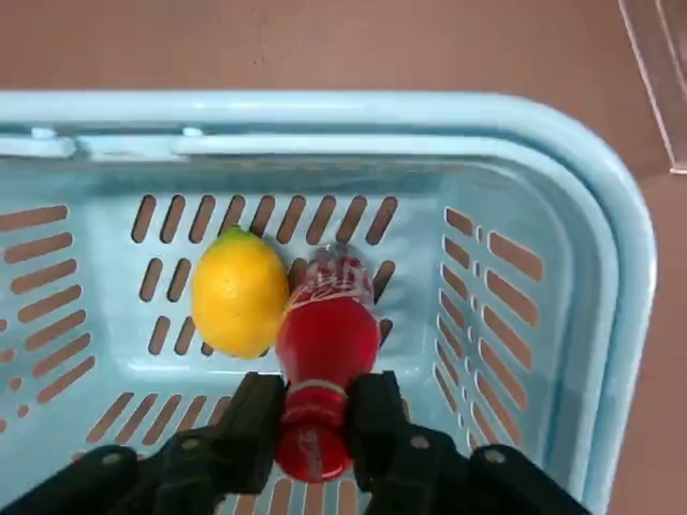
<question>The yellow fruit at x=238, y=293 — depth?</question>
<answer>About 25.9 centimeters.</answer>
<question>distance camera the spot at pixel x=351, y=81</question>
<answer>It's 27.5 centimeters away.</answer>
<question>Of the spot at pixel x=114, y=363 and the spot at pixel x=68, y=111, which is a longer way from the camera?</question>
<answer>It would be the spot at pixel x=114, y=363.</answer>
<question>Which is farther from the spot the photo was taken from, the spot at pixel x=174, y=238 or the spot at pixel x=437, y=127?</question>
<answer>Looks like the spot at pixel x=174, y=238.</answer>
